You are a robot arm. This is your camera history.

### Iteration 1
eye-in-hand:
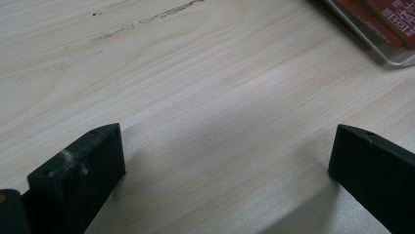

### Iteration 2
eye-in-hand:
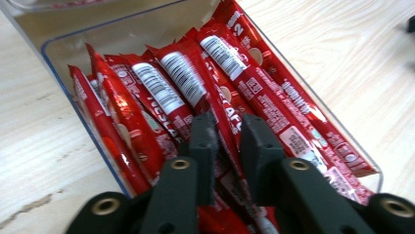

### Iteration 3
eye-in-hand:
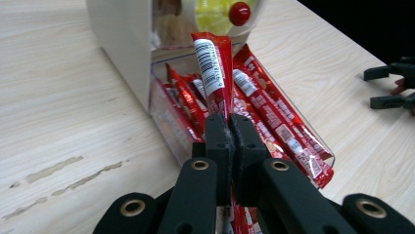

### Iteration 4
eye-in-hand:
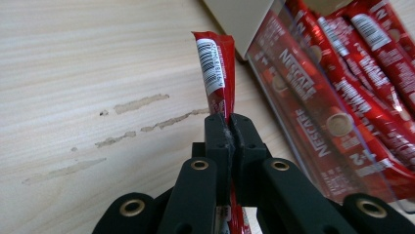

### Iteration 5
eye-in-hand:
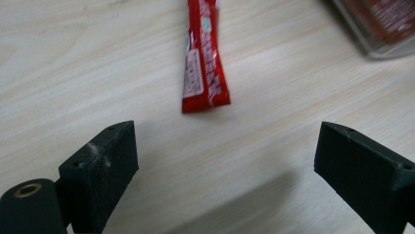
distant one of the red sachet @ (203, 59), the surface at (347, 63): The surface at (347, 63)
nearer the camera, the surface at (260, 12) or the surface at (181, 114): The surface at (181, 114)
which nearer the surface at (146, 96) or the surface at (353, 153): The surface at (353, 153)
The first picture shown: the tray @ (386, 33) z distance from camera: 11 centimetres
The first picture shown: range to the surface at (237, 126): 11 centimetres
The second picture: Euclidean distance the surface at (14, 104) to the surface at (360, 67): 36 centimetres
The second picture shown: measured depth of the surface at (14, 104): 17 centimetres
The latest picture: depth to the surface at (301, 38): 14 centimetres
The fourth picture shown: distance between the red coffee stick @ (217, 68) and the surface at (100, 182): 11 centimetres
